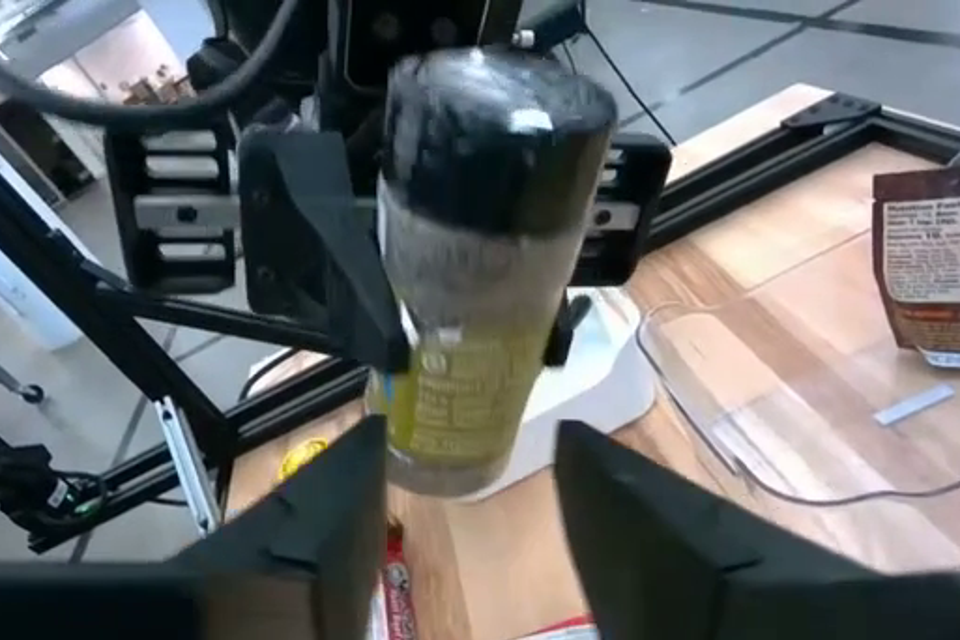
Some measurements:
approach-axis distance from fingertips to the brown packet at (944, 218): 24 cm
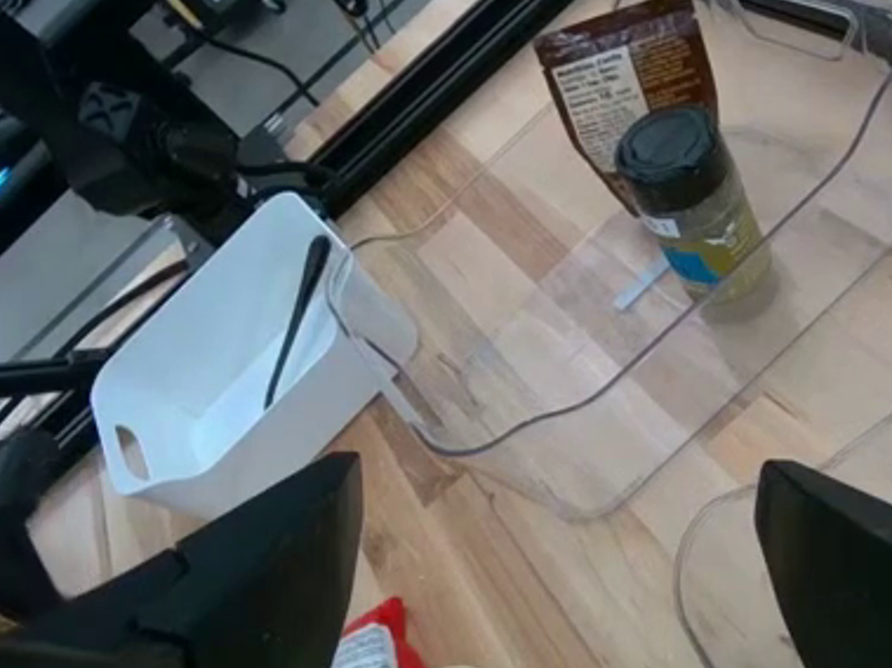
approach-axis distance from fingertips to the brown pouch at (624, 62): 30 cm
